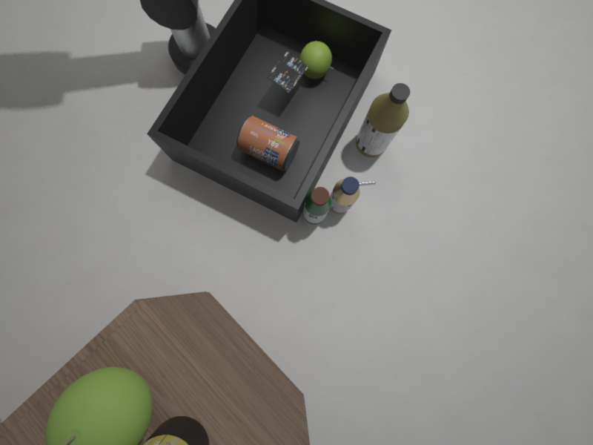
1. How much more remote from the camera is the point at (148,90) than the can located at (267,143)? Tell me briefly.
Close to 9.8 centimeters.
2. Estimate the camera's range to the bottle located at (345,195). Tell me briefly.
Maybe 54.7 centimeters.
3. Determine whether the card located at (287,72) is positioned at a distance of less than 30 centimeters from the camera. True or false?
false
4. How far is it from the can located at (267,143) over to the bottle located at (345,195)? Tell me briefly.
Roughly 18.2 centimeters in a straight line.
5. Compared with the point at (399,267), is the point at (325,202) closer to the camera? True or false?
true
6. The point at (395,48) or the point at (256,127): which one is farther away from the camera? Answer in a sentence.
It's the point at (395,48).
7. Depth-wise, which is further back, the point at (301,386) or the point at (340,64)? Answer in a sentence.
It's the point at (340,64).
